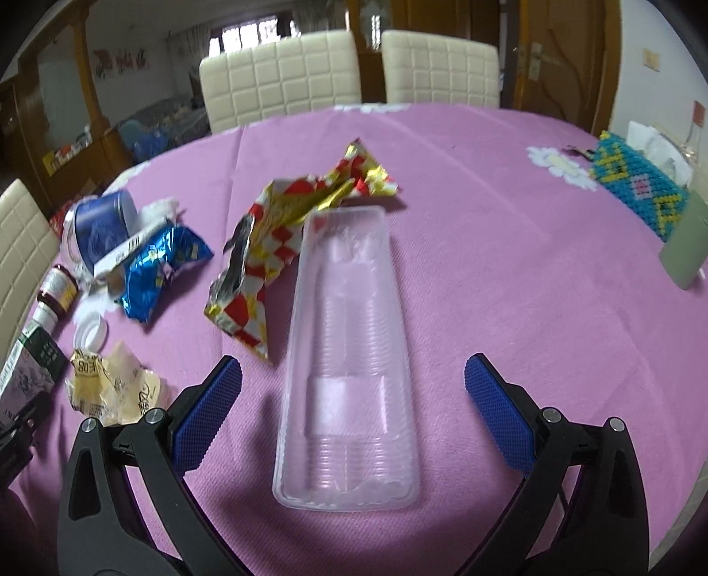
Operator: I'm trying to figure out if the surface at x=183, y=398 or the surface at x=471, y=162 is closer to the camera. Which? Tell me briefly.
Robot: Going with the surface at x=183, y=398.
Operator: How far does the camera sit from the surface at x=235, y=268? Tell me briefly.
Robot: 0.121 meters, roughly.
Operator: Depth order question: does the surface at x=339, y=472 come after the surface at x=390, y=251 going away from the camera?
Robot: No.
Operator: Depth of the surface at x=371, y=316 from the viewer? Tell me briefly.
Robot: Roughly 0.151 meters.
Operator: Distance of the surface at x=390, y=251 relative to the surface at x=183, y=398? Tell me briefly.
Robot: My estimate is 0.152 meters.
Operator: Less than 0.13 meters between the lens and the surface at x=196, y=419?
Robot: Yes.
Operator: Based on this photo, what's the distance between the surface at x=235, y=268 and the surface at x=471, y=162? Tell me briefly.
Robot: Approximately 0.295 meters.
